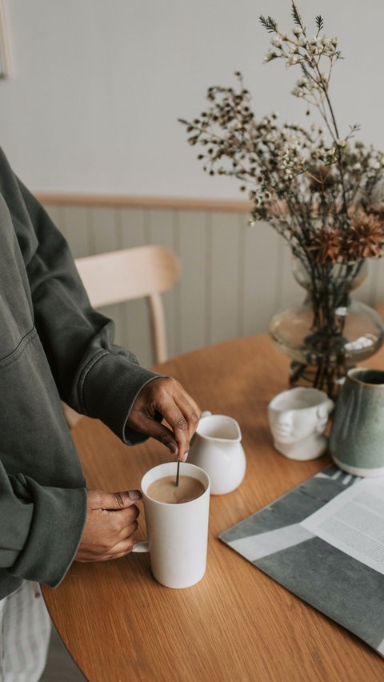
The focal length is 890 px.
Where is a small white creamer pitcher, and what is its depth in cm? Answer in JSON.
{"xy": [219, 451], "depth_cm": 117.9}
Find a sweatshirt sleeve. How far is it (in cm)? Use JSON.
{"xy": [78, 334], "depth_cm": 125.1}
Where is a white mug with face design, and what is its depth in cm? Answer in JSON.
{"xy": [300, 422], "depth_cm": 125.1}
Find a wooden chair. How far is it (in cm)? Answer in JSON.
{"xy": [130, 286], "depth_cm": 189.8}
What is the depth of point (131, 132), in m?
2.162
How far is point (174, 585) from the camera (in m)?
1.066
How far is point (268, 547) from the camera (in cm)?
111.7
